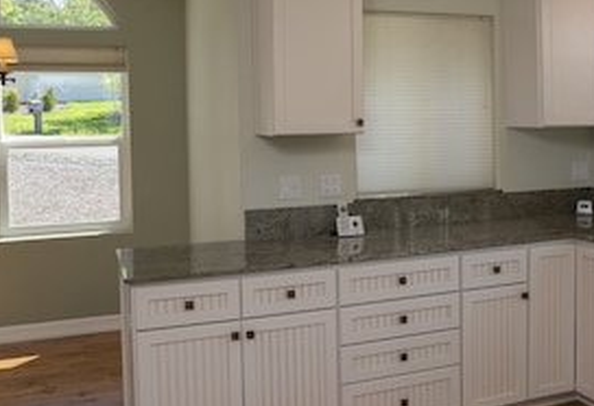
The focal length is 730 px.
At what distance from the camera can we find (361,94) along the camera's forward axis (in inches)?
134

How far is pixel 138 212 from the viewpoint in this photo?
5.67 metres

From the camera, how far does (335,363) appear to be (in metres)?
3.19

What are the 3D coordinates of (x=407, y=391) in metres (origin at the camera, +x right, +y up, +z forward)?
(0.51, -0.85, 3.29)

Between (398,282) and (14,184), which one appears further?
(14,184)

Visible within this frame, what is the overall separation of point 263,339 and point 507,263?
117cm

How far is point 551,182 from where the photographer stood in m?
4.04

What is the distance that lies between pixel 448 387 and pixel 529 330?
1.58ft

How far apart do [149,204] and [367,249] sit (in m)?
2.75

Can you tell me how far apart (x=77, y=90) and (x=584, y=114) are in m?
3.66

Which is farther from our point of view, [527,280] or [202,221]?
[202,221]

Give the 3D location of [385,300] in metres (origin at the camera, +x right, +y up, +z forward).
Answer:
(0.40, -0.42, 3.20)

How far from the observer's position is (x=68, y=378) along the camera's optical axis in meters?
4.69

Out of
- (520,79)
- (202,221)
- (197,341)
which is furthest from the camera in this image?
(202,221)

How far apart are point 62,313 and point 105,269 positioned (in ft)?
1.33

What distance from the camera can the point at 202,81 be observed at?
494 centimetres

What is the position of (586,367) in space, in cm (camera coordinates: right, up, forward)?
(141, -81, 339)

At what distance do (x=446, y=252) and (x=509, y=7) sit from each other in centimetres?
149

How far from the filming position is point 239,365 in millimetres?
3082

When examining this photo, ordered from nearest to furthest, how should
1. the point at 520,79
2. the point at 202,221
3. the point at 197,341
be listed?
1. the point at 197,341
2. the point at 520,79
3. the point at 202,221

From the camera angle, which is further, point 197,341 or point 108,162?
point 108,162

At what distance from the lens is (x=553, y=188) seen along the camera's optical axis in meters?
4.04

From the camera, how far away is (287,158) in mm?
3643
